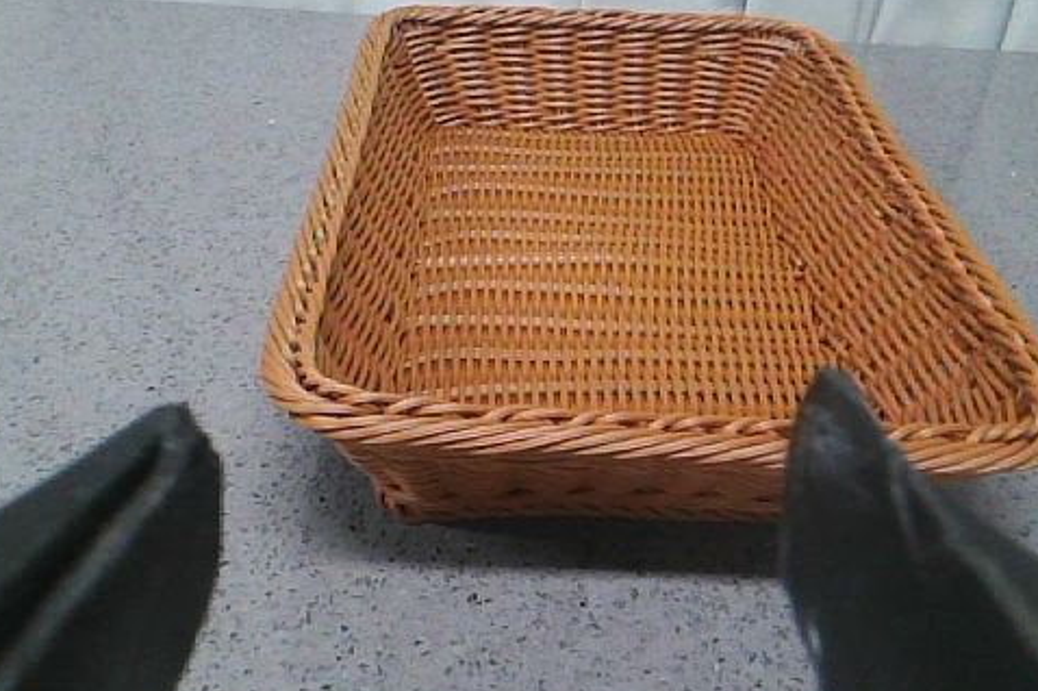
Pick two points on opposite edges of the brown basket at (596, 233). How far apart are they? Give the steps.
True span ≈ 24.1 cm
Edge pixels: (292, 262), (984, 262)
Span in the image = 984 - 292 = 692 px
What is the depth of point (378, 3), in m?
0.75
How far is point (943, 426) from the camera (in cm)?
30.2
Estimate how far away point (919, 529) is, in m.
0.09
